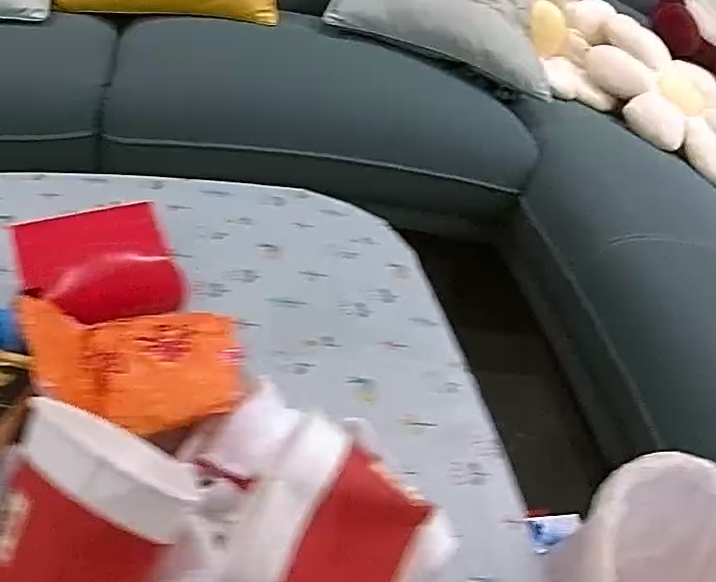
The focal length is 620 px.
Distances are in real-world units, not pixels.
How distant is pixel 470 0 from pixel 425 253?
0.55 meters

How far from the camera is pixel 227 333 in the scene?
0.31 m

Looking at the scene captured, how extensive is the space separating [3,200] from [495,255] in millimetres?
1163

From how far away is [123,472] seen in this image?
17.6 cm

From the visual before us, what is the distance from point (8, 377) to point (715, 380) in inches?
28.03

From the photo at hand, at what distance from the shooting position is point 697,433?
62.4cm

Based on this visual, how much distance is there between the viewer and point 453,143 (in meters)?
0.97

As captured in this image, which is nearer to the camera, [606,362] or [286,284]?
[286,284]

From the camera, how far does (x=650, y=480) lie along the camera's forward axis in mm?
354

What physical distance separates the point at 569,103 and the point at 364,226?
38.53 inches

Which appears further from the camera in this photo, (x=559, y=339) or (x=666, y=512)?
(x=559, y=339)

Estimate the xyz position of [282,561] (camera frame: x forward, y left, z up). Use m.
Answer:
(0.216, 0.027, -0.102)

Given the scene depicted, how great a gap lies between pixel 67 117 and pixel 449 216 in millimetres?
630

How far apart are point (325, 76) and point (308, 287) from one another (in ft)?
1.99

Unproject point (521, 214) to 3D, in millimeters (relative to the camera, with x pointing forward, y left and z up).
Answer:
(1022, -278, 136)

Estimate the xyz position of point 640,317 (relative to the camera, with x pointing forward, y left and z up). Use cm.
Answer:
(74.9, -37.0, -1.5)

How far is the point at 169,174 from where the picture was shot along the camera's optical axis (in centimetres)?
85.8

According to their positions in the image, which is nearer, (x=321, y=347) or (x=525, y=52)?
(x=321, y=347)

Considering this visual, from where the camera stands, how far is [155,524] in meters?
0.18

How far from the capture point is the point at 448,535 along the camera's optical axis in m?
0.25

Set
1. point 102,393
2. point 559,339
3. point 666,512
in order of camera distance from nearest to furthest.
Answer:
point 102,393 → point 666,512 → point 559,339

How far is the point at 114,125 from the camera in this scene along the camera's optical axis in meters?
0.80

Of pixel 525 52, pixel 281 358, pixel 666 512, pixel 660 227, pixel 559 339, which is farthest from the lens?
pixel 525 52
